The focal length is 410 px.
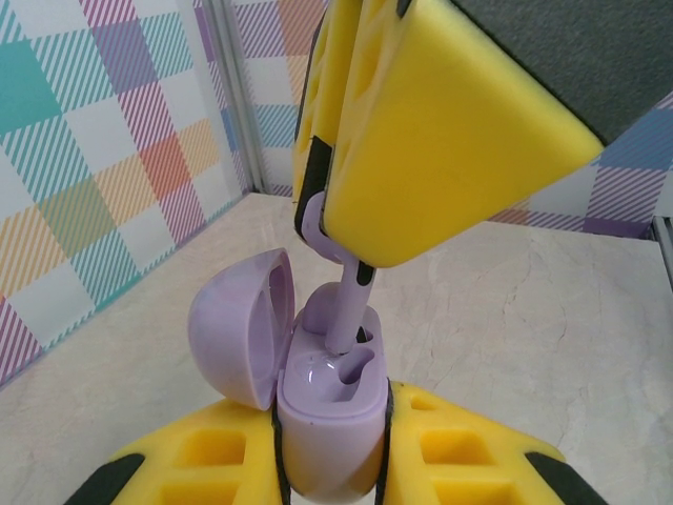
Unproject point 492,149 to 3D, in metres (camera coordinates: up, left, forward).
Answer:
(0.015, -0.023, 0.058)

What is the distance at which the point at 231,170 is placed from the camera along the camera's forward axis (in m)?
0.872

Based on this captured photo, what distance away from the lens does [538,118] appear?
5.5 centimetres

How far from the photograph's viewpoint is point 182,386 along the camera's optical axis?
18.29 inches

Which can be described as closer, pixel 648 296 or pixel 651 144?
pixel 648 296

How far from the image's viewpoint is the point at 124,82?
0.619m

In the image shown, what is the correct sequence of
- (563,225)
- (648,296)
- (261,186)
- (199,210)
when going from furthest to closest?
1. (261,186)
2. (199,210)
3. (563,225)
4. (648,296)

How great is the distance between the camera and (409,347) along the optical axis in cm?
47.4

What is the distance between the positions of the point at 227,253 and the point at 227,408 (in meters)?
0.633

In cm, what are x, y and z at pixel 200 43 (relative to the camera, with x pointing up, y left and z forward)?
(38.1, 23.6, 74.2)

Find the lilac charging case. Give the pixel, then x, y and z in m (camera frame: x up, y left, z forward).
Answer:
[327, 422], at (-0.026, 0.000, 0.065)

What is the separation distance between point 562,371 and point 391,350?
6.94 inches

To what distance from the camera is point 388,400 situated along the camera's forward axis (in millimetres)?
76

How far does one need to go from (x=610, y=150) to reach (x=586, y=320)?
0.964 feet

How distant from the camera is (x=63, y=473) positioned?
39.2cm

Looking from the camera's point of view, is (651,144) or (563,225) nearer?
(651,144)

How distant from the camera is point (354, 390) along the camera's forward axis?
0.253ft

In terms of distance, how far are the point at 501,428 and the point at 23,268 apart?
62.5cm
